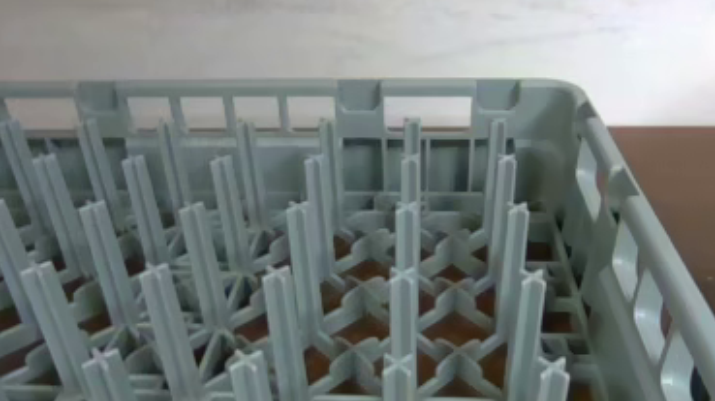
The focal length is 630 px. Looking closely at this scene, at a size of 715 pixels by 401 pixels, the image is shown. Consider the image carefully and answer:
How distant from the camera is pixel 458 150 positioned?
454 millimetres

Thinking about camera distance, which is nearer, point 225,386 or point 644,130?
point 225,386

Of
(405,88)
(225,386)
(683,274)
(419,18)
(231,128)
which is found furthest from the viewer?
(419,18)

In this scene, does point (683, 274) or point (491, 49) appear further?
point (491, 49)

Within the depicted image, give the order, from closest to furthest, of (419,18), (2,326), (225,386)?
(225,386) < (2,326) < (419,18)

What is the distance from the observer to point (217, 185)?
0.405 m

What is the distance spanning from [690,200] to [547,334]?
0.735 feet

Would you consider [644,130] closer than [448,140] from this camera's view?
No

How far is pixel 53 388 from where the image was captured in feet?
1.041

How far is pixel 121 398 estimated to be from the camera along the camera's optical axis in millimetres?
233

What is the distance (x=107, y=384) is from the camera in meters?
0.227

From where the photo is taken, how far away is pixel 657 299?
255 millimetres

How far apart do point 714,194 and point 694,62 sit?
155 millimetres

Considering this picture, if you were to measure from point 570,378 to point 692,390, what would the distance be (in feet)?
0.281

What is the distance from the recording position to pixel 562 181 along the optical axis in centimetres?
42.3

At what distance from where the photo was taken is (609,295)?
301 millimetres

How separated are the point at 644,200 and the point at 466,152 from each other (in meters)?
0.181

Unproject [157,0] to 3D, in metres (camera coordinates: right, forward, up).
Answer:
(-0.181, 0.596, 0.181)

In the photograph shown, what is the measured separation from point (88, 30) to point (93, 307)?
338 mm

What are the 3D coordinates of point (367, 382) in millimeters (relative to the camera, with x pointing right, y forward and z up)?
(5, 315, -93)

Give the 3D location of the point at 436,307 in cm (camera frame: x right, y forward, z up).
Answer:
(4.6, 35.6, -6.1)

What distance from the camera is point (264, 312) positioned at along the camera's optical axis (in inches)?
14.66

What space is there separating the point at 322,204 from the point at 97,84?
0.635 ft
